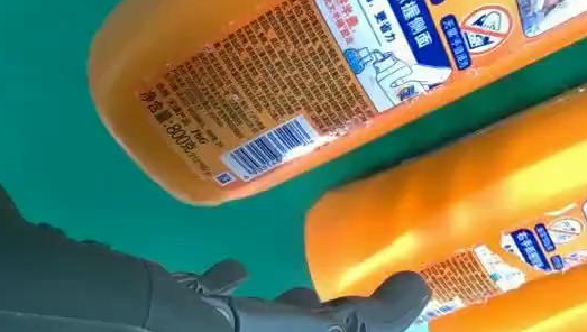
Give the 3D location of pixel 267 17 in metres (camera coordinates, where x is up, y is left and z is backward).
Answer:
(0.042, 0.007, -0.138)

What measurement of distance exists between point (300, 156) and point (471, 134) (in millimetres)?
116

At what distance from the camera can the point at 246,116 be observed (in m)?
0.155

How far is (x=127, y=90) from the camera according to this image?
5.96 inches

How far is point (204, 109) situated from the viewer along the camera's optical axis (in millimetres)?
153

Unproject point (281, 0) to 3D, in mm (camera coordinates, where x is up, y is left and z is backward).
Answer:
(46, 3, -136)

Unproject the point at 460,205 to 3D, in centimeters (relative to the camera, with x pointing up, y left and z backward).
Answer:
(-1.8, -7.6, -21.8)

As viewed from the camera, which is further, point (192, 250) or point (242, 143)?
point (192, 250)

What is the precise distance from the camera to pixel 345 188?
0.880 ft

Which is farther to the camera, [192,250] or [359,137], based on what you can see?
[192,250]

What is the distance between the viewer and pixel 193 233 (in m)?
0.311

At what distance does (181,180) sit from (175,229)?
0.143 m

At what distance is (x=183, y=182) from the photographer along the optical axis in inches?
6.85

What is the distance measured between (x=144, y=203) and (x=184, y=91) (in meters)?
0.159

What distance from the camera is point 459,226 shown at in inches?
8.61

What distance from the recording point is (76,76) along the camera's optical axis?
23.4 centimetres

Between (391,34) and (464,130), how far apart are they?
0.418 feet

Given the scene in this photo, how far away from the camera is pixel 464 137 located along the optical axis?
0.801 feet

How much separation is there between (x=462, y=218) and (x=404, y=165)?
0.047 metres

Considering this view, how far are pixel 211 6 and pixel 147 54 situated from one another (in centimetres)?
2.4
